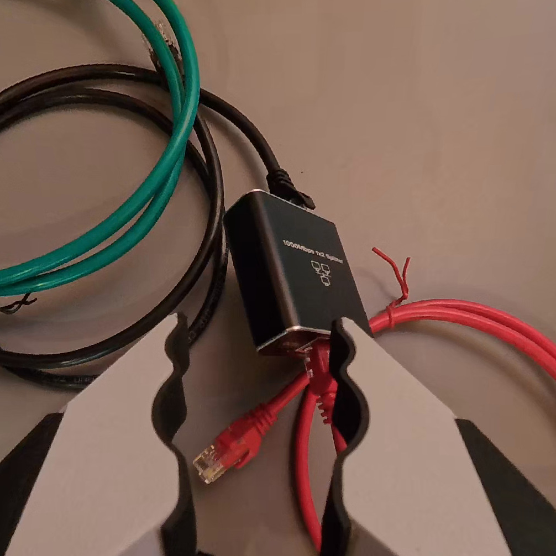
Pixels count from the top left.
(1) Figure out whether pixel (293,315) or pixel (539,435) is nearer the camera.
Solution: Pixel (293,315)
(2) Figure out whether pixel (83,205) or pixel (19,471) is nearer the camera.
Solution: Pixel (19,471)
(3) Estimate how far from the lens pixel (213,88) is.
Solution: 9.4 inches
